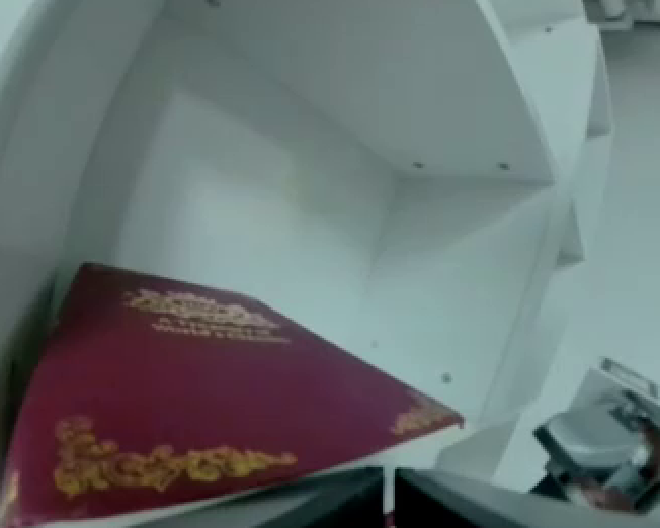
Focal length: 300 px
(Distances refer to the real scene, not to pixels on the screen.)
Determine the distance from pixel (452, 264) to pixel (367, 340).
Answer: Pixel (367, 340) lies at a distance from pixel (452, 264) of about 17.4 cm.
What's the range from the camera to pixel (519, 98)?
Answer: Measured from the camera, pixel (519, 98) is 21.9 cm away.
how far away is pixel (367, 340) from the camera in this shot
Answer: The distance from the camera to pixel (367, 340) comes out to 45.3 cm.
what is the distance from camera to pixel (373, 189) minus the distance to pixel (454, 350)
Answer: Taking pixel (454, 350) as the reference, pixel (373, 189) is farther away by 11.1 cm.
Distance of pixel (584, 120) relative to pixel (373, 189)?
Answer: The segment joining pixel (373, 189) and pixel (584, 120) has a length of 31.4 cm.
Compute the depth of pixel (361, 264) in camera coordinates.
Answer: The camera is separated from pixel (361, 264) by 47.1 cm.
